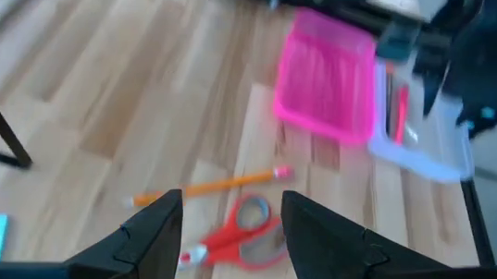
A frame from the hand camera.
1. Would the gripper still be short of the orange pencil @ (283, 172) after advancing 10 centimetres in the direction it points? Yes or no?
yes
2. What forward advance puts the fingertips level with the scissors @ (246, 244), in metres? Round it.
0.16
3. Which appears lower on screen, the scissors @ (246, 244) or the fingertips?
the scissors @ (246, 244)
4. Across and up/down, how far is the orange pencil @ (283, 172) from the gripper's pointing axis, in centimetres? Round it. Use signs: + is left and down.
(-8, 9)
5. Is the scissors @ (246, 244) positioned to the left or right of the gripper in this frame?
right
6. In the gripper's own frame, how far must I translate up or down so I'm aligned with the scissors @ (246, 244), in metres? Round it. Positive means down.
0.14
